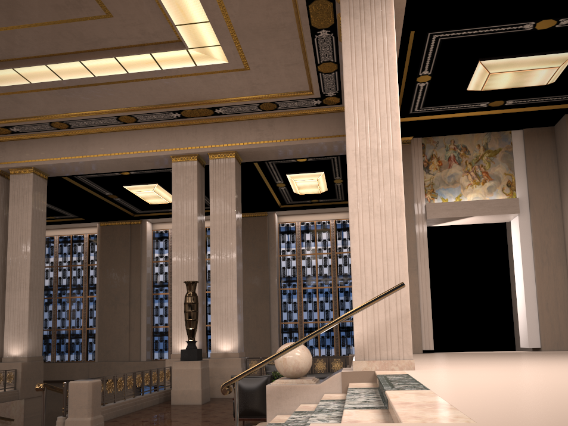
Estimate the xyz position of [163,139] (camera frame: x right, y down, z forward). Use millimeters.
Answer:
(-3219, -1952, 14342)

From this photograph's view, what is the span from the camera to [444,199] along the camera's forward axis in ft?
43.1

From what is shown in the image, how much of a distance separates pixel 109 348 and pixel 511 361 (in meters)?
16.5

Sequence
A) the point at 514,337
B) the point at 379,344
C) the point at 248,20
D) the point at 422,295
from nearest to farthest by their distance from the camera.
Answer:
the point at 379,344 → the point at 248,20 → the point at 422,295 → the point at 514,337

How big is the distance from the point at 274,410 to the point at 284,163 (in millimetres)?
10141

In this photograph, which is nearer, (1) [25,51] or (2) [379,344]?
(2) [379,344]

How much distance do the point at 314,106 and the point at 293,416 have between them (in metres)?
9.79

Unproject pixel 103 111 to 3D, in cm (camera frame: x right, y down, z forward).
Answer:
(-461, -257, 1377)

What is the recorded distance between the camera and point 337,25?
10.4 meters

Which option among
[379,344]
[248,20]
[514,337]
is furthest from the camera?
[514,337]

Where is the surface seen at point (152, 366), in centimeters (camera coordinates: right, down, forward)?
(-503, 584, 1950)

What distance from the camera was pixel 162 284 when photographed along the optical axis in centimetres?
2123

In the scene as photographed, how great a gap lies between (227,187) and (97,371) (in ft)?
34.9

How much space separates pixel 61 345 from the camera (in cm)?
2123

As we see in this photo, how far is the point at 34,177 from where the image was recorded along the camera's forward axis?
14916mm

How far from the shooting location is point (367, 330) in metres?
6.39

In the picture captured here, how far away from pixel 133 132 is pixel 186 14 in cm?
519

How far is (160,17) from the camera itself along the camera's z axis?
408 inches

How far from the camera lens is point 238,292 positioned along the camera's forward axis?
1338 cm

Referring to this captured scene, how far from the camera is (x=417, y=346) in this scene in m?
12.3

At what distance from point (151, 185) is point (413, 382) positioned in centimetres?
1392

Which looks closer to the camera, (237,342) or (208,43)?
(208,43)

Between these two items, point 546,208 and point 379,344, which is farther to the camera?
point 546,208
